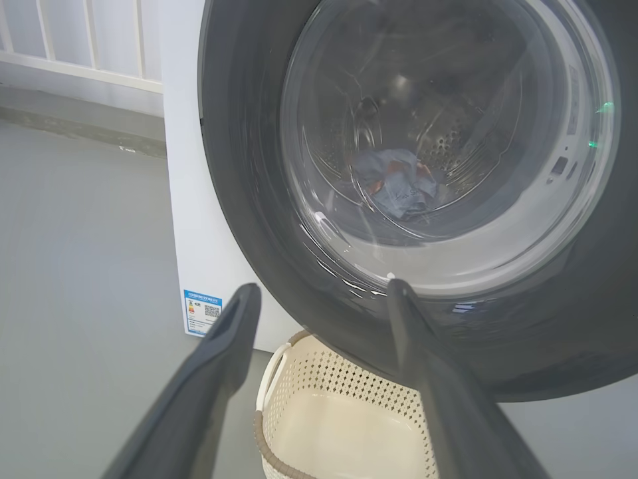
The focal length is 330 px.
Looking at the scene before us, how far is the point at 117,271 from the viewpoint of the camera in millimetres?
693

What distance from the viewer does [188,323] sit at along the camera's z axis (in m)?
0.571

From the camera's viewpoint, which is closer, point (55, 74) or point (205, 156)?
point (205, 156)

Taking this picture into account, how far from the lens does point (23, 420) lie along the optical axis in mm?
442

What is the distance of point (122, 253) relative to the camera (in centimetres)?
72.9

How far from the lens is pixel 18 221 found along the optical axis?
29.33 inches

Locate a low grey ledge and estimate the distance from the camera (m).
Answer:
(42, 112), 1.068 m

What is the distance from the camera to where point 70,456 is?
419 mm

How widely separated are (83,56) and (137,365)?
1.012 metres

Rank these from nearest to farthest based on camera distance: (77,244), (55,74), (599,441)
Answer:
1. (599,441)
2. (77,244)
3. (55,74)

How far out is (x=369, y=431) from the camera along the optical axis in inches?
20.40

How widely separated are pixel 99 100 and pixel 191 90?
3.533 feet

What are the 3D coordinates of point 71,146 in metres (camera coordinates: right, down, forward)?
(-0.818, -0.309, 1.068)

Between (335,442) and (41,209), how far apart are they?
2.815 ft

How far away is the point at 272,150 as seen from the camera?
0.366 metres

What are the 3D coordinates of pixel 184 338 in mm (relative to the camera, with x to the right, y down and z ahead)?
(-241, 180, 594)

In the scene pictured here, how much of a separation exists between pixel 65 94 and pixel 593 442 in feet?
5.821

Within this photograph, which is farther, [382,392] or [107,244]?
[107,244]
